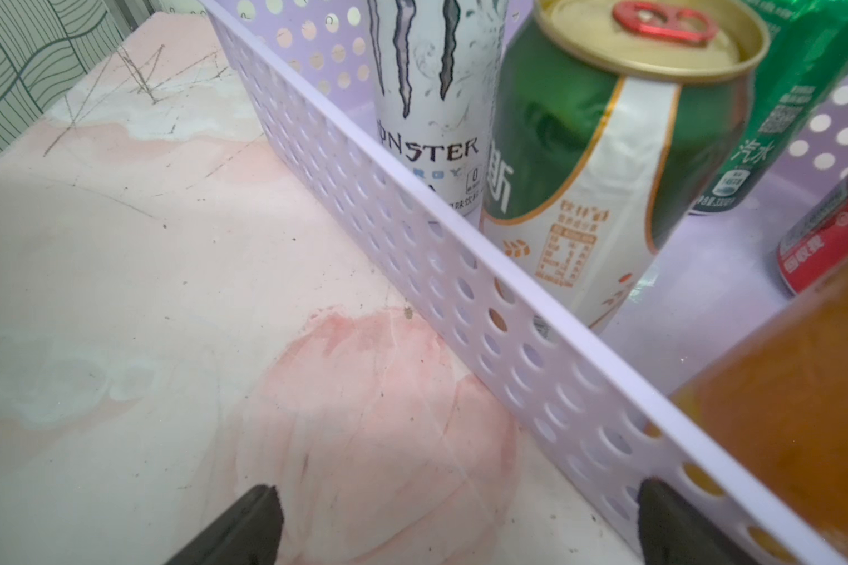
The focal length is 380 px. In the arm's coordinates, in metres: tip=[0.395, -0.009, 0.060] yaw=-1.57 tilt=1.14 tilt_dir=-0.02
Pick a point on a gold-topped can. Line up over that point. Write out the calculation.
Gold-topped can: pixel (626, 80)
Going straight down, the gripper lands at: (455, 532)
Gap right in the picture ≈ 0.035 m
Gap up in the picture ≈ 0.065 m
Picture right, in the arm's axes = (cos(yaw), sin(yaw)) = (cos(-1.57), sin(-1.57)) = (0.001, -1.000)
Picture up, in the arm's axes = (-sin(yaw), cos(yaw)) = (1.000, 0.001)
Move = gap right * picture right + gap up * picture up = 0.035 * (0.001, -1.000) + 0.065 * (1.000, 0.001) = (0.065, -0.035) m
Target = tip + move = (0.395, -0.009) + (0.065, -0.035) = (0.460, -0.044) m
Length of the move = sqrt(0.065^2 + (-0.035)^2) = 0.074 m
Lined up already (within 0.02 m)? 0.074 >= 0.02, so no
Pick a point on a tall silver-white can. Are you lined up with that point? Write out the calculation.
Tall silver-white can: pixel (437, 10)
Going straight down, the gripper lands at: (455, 532)
Gap right in the picture ≈ -0.009 m
Gap up in the picture ≈ 0.127 m
Picture right, in the arm's axes = (cos(yaw), sin(yaw)) = (cos(-1.57), sin(-1.57)) = (0.001, -1.000)
Picture up, in the arm's axes = (-sin(yaw), cos(yaw)) = (1.000, 0.001)
Move = gap right * picture right + gap up * picture up = -0.009 * (0.001, -1.000) + 0.127 * (1.000, 0.001) = (0.127, 0.009) m
Target = tip + move = (0.395, -0.009) + (0.127, 0.009) = (0.522, 0.000) m
Length of the move = sqrt(0.127^2 + 0.009^2) = 0.127 m
Lined up (within 0.02 m)? 0.127 >= 0.02, so no
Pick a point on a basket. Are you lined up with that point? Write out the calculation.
Basket: pixel (289, 17)
Going straight down, the gripper lands at: (455, 532)
Gap right in the picture ≈ -0.091 m
Gap up in the picture ≈ 0.214 m
Picture right, in the arm's axes = (cos(yaw), sin(yaw)) = (cos(-1.57), sin(-1.57)) = (0.001, -1.000)
Picture up, in the arm's axes = (-sin(yaw), cos(yaw)) = (1.000, 0.001)
Move = gap right * picture right + gap up * picture up = -0.091 * (0.001, -1.000) + 0.214 * (1.000, 0.001) = (0.214, 0.091) m
Target = tip + move = (0.395, -0.009) + (0.214, 0.091) = (0.609, 0.082) m
Length of the move = sqrt(0.214^2 + 0.091^2) = 0.233 m
Lined up (within 0.02 m)? 0.233 >= 0.02, so no
